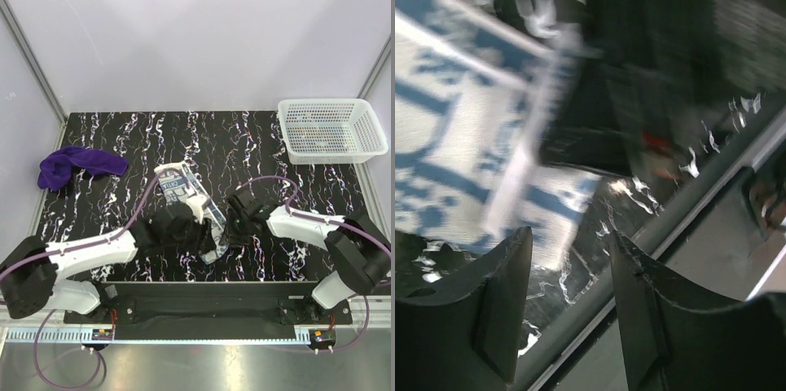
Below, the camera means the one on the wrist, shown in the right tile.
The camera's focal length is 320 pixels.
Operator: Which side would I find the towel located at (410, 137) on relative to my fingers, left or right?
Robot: left
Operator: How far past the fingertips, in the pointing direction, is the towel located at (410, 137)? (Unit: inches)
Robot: 2.4 inches
